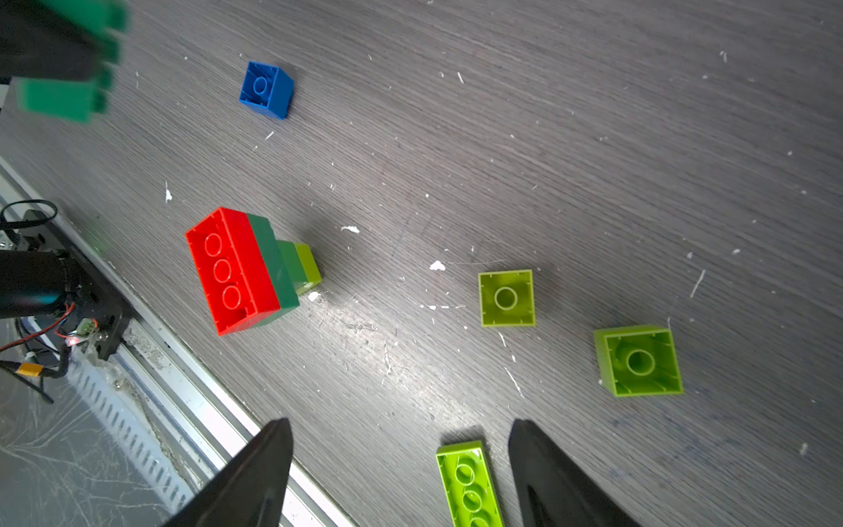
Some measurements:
To place the lime oblong brick at column 463, row 469 at the red block at column 235, row 280, the robot would have to move it horizontally to the left in the image.
direction to move the blue brick at column 268, row 84 to reach the lime oblong brick at column 463, row 469, left or right: right
Toward the lime oblong brick at column 463, row 469, the red block at column 235, row 280 must move in the image in this vertical direction: down.
In this shot, the vertical image direction of the lime oblong brick at column 463, row 469 with respect to the blue brick at column 268, row 84 is down.
